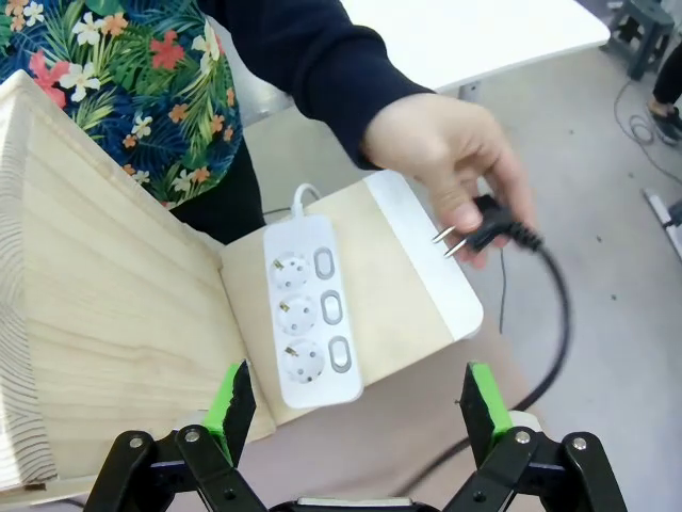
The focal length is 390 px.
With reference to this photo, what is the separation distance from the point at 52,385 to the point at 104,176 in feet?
0.506

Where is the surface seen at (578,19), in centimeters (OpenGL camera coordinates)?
(50.1, 51.9, -58.4)

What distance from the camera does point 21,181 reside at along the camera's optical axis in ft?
0.416

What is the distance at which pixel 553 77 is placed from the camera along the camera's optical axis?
1629mm

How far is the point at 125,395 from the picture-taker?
150mm

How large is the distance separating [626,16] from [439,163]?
263.6cm

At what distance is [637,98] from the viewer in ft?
5.077

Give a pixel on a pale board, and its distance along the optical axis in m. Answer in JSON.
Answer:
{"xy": [400, 288], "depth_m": 0.372}

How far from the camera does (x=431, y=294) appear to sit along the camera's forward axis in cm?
36.5

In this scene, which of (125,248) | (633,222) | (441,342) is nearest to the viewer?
(125,248)

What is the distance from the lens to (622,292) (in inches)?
48.04

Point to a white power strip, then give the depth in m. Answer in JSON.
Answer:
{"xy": [306, 310], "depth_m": 0.375}

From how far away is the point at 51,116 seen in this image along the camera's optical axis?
160mm

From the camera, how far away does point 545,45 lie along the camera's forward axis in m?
0.560

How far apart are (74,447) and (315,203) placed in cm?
34.3

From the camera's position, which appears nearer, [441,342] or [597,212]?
[441,342]

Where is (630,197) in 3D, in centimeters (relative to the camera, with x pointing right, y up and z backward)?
(128.3, 29.7, -135.4)

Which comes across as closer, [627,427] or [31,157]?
[31,157]

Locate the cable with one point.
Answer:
(565,334)

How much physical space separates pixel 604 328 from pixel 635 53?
1.649 m
